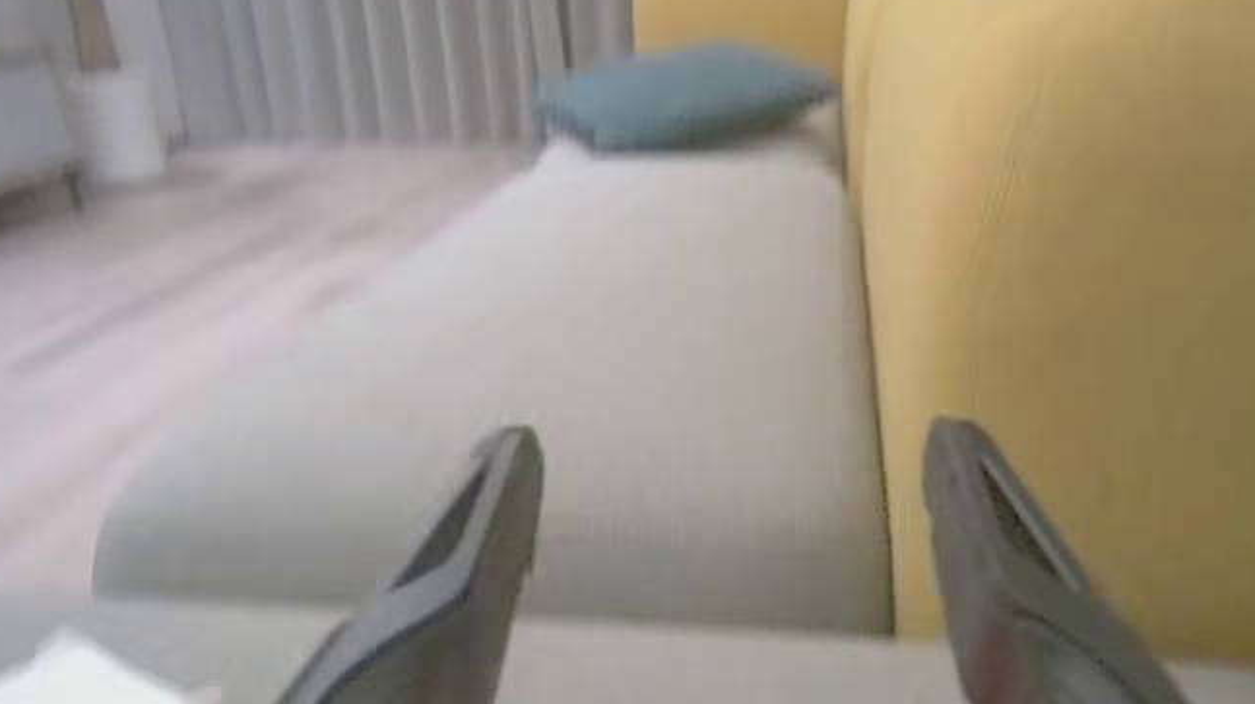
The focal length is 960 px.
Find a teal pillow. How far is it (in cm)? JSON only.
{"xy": [705, 94], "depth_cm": 167.8}
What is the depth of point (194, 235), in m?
2.635
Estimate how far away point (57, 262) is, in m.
2.414
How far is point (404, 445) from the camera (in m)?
0.679
